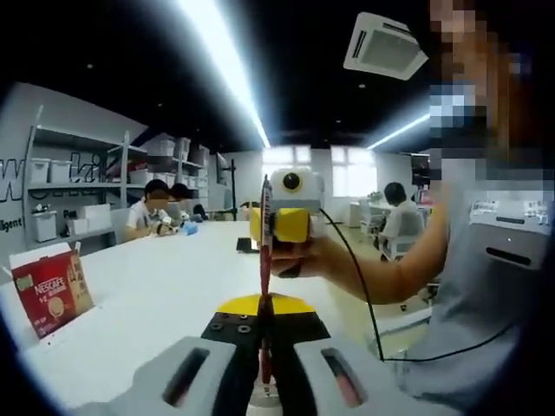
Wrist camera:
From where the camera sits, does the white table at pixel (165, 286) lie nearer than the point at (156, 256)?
Yep
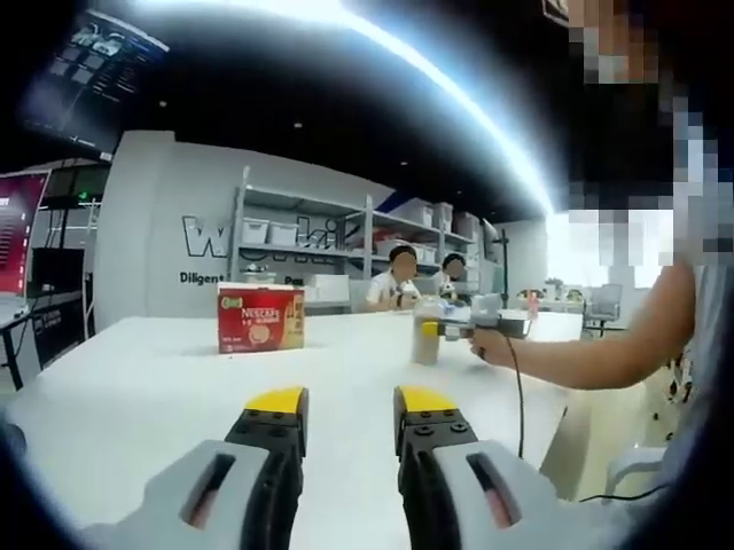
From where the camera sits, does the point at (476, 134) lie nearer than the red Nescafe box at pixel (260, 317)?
Nope
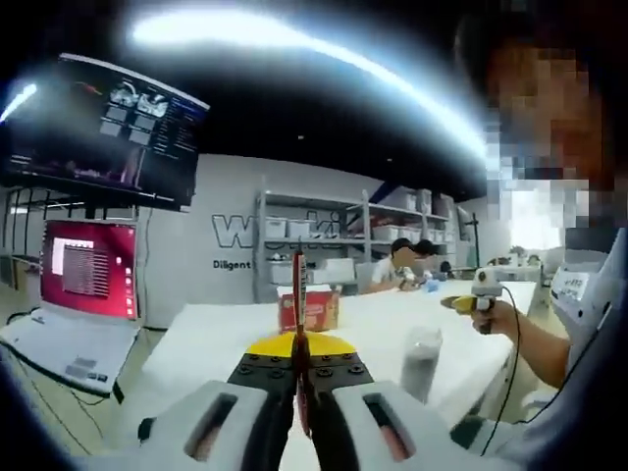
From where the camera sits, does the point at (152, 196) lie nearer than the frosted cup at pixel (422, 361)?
Nope
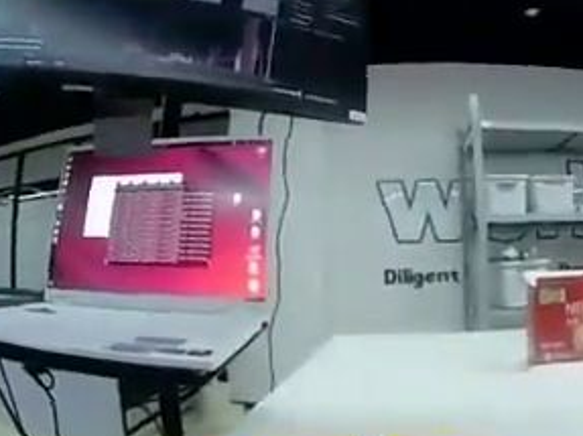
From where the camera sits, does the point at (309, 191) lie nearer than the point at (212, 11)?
Nope
